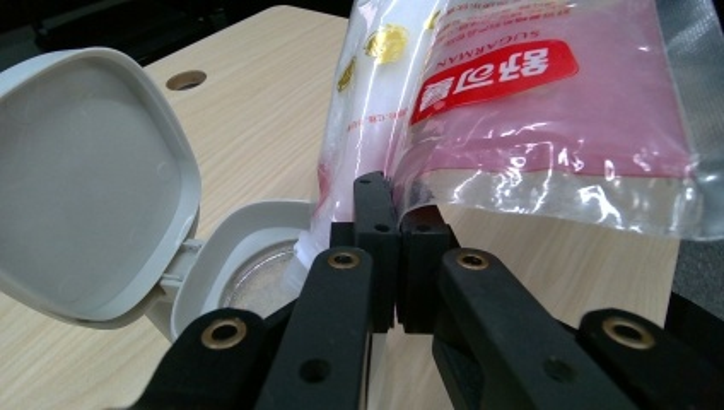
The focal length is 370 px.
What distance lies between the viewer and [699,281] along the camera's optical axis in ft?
3.068

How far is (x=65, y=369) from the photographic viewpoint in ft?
0.724

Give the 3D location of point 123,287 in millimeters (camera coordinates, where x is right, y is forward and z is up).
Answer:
(-83, 129, -29)

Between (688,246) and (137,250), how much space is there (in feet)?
4.290

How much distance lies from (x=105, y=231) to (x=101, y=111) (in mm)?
39

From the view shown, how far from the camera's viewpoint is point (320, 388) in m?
0.048

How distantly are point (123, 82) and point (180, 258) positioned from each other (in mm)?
67

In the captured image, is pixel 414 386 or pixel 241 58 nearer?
pixel 414 386

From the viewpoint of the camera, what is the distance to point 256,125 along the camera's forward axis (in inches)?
15.02

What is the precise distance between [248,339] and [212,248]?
0.334 feet

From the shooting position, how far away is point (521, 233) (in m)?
0.271

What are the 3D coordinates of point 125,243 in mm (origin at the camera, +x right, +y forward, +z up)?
(-84, 131, -14)

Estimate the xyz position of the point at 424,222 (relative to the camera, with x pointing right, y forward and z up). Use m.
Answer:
(0.014, 0.086, -0.004)

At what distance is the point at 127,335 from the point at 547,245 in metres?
0.288

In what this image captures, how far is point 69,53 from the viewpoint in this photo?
0.102 meters

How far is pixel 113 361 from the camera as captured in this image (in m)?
0.222

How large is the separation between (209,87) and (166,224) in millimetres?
341

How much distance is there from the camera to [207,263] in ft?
0.489

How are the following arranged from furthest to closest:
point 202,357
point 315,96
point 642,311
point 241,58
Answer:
point 241,58 → point 315,96 → point 642,311 → point 202,357

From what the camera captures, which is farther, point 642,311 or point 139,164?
point 642,311

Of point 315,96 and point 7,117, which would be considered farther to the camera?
point 315,96

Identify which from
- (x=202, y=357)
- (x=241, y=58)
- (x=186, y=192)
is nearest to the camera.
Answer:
(x=202, y=357)

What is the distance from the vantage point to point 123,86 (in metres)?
0.127
